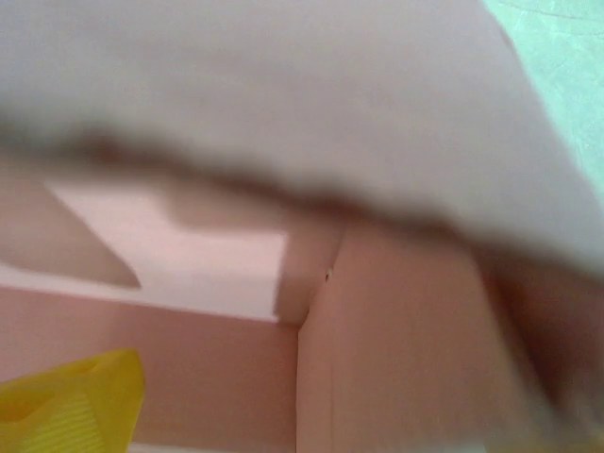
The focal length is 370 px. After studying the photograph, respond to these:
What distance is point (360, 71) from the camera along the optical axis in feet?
0.50

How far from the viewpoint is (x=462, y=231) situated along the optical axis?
0.464 ft

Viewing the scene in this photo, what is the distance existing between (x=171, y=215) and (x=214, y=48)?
0.07 m

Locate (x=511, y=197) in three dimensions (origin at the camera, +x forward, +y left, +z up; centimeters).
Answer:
(14.9, -8.7, 1.2)

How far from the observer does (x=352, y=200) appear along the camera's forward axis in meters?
0.14

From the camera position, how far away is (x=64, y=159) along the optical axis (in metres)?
0.13

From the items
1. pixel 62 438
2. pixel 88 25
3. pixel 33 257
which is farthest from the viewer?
pixel 88 25

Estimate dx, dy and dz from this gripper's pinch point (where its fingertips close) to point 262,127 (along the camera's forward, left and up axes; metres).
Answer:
(0.047, 0.015, 0.073)

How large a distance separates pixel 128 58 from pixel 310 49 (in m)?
0.07

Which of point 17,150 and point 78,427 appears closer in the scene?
point 78,427

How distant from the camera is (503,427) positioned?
0.08m

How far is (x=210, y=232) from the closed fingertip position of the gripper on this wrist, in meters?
0.06

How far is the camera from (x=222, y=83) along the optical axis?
142 mm

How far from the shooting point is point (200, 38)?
0.15m

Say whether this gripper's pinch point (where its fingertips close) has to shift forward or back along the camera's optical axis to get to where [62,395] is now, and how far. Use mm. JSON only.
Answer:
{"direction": "back", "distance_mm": 24}

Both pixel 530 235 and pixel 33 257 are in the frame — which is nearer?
pixel 33 257

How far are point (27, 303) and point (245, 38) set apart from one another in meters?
0.12

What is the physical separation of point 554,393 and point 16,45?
189mm

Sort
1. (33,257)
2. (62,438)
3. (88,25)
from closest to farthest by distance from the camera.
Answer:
(62,438) → (33,257) → (88,25)

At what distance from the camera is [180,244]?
0.412 feet

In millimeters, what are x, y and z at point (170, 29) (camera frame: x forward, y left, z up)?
(145, 50, 78)

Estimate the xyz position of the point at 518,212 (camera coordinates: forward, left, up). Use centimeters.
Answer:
(14.7, -8.9, 0.6)

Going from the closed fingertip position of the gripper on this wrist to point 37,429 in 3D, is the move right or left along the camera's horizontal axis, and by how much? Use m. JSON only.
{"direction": "left", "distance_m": 0.043}

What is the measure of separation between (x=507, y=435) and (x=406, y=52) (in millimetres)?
145

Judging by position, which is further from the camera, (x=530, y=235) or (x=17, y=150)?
(x=530, y=235)

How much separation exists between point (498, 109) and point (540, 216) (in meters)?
0.05

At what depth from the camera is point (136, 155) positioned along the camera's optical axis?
0.426ft
